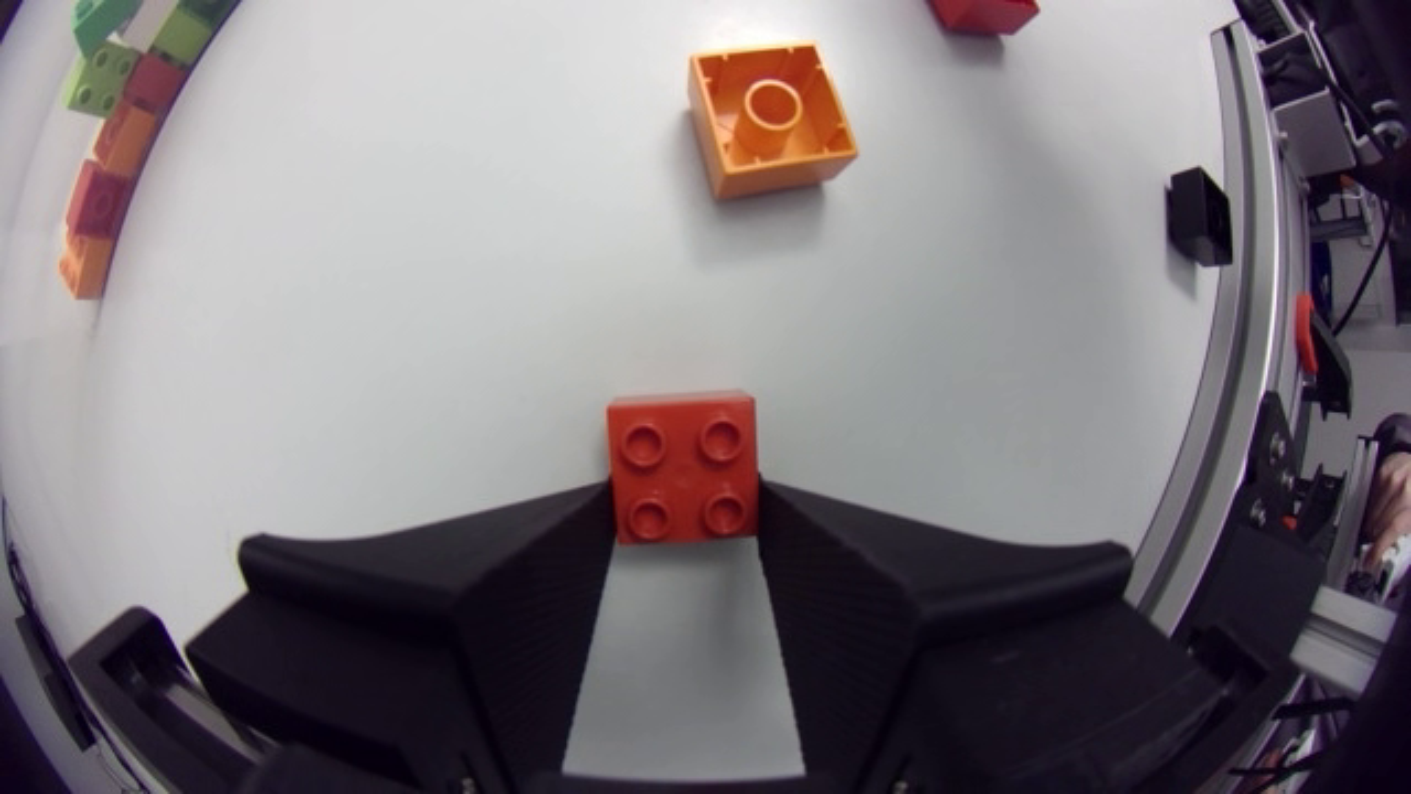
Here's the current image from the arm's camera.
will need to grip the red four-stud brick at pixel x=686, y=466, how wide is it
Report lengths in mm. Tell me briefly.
About 32 mm.

